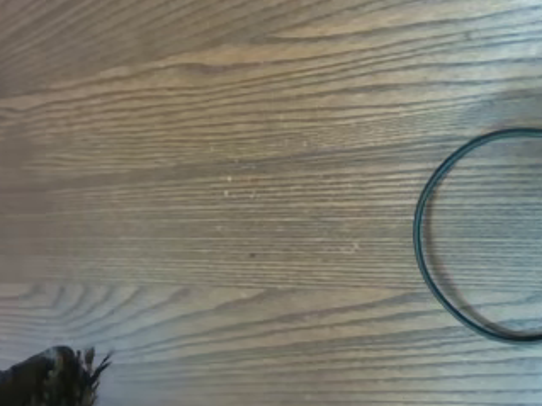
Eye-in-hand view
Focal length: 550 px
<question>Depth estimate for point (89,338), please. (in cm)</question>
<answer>The depth is 51.1 cm.</answer>
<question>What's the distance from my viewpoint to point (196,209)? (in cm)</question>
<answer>Point (196,209) sits about 40.1 cm away.</answer>
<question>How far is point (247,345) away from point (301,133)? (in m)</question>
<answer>It's about 0.167 m.</answer>
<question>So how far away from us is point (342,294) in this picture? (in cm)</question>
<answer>I'd say 35.4 cm.</answer>
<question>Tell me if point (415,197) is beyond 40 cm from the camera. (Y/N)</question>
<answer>N.</answer>
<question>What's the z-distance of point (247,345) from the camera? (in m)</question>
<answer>I'd say 0.412 m.</answer>
